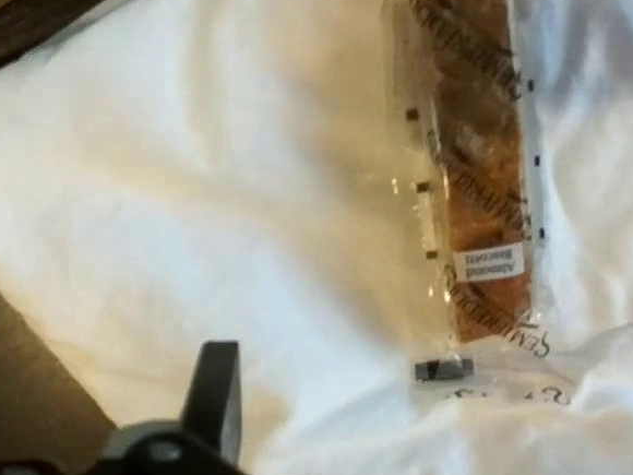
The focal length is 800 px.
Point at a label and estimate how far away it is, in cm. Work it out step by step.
Location: (501, 261)
Opposite edges: (455, 269), (524, 258)
Size in the image = √((524 - 455)² + (269 - 258)²) = 70 px
True size ≈ 2.2 cm
Depth = focal length × true size / size in the image = 800 × 2.2 / 70 = 25.1 cm
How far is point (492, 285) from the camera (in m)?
0.26
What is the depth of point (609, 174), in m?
0.25
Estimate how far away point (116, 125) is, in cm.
24.3
